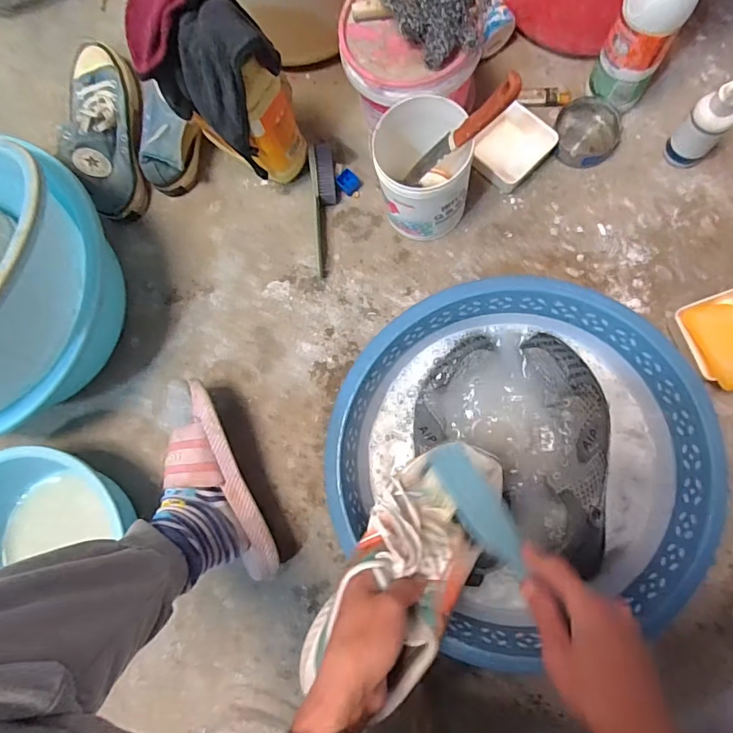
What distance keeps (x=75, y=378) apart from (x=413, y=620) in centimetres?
47.8

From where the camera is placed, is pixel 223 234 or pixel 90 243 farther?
pixel 223 234

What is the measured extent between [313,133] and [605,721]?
0.698 metres

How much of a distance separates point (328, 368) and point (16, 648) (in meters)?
0.407

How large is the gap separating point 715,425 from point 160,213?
2.319 ft

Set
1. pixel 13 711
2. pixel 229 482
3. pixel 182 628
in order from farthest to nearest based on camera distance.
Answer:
pixel 182 628 → pixel 229 482 → pixel 13 711

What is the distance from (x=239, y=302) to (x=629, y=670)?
0.561 metres

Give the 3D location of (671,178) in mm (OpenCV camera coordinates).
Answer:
(383, -236, 610)

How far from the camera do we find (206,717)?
0.586m

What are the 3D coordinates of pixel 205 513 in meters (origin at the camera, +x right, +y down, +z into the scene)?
(-0.179, 0.164, 0.536)

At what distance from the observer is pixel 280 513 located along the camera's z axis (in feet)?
1.967

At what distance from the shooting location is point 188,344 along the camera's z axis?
657 millimetres

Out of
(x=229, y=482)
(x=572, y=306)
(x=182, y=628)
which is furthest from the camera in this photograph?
(x=182, y=628)

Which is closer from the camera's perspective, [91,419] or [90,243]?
[90,243]

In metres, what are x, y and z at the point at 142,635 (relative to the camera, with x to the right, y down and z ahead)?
(-0.184, 0.220, 0.393)

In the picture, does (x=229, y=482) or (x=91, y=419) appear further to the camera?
(x=91, y=419)

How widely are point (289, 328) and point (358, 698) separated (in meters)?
0.435

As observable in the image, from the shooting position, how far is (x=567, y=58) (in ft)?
2.149

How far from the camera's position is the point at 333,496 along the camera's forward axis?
469mm

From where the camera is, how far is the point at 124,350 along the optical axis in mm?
670

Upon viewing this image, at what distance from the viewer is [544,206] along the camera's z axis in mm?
623

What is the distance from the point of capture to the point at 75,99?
712 millimetres

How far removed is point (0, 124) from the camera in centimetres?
75.9
